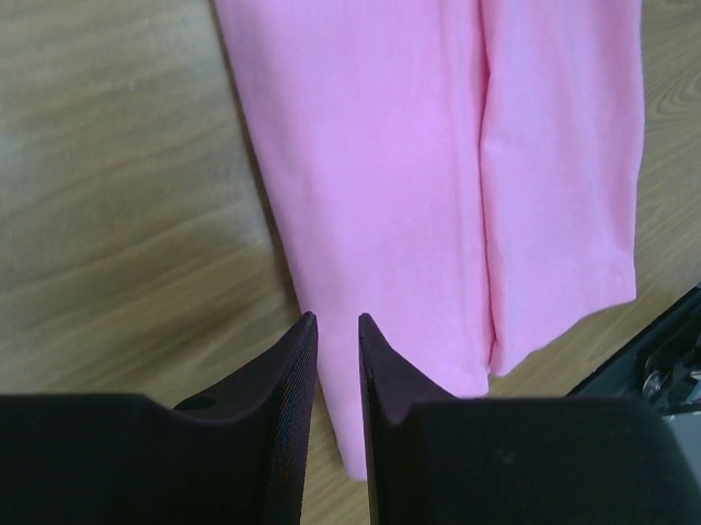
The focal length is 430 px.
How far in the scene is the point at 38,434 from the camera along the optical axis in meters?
0.032

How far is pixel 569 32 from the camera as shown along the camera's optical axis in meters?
0.216

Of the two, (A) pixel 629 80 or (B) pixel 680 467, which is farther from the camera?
(A) pixel 629 80

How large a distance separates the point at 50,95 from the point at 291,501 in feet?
0.413

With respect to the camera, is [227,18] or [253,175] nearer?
[227,18]

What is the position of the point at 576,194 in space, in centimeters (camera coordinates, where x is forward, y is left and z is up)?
(25.7, -13.5, 4.4)

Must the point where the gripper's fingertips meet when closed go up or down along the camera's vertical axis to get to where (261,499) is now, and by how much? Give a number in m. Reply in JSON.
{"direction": "down", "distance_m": 0.017}

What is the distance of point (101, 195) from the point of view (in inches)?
5.26

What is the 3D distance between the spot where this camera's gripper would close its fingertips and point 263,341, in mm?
45

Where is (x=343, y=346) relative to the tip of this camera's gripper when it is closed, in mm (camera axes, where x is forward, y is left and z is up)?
(48, -2, -17)

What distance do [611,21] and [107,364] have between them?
289 mm

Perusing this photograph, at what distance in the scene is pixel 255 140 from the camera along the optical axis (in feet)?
0.494

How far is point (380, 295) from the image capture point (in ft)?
0.665

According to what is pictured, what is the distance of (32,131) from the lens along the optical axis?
4.74 inches

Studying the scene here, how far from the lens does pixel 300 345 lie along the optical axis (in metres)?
0.109

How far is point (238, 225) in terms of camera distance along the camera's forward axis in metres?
0.159

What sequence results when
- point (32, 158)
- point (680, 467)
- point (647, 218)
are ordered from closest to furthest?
point (680, 467), point (32, 158), point (647, 218)

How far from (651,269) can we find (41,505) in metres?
0.407

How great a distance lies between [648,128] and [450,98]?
0.582ft

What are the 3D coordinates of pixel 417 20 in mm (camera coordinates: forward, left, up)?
(171, -26, 100)

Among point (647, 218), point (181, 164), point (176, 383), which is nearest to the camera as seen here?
point (181, 164)

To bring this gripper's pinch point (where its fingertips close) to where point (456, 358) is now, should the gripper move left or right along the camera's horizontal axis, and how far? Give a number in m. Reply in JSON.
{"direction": "right", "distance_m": 0.063}

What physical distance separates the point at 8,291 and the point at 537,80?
0.238 metres

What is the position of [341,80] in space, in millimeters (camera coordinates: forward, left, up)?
(163, 5, 71)

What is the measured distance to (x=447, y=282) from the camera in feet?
0.732

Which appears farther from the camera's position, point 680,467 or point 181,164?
point 181,164

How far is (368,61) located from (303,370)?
122 mm
